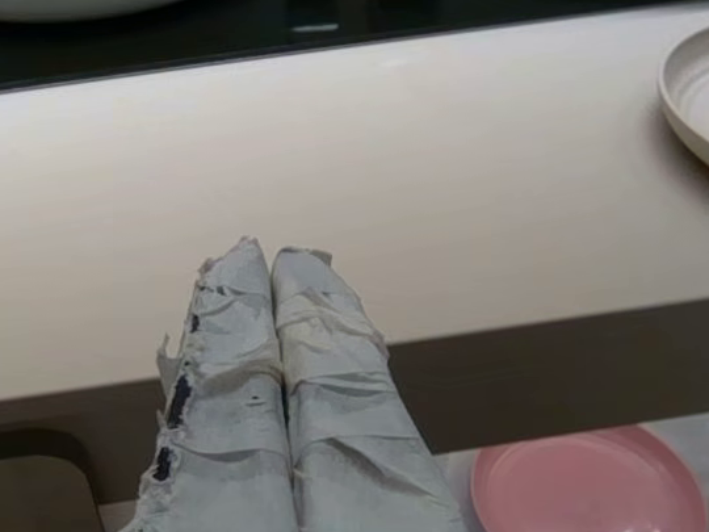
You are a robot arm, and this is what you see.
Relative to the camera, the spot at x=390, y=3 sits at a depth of 0.62 meters.
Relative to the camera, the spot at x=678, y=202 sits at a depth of 0.45 meters.
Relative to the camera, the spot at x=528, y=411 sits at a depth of 0.42 meters.
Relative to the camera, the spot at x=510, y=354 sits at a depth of 0.39 meters.
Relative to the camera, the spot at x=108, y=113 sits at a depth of 0.51 meters.
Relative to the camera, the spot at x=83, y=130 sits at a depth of 0.50 meters.
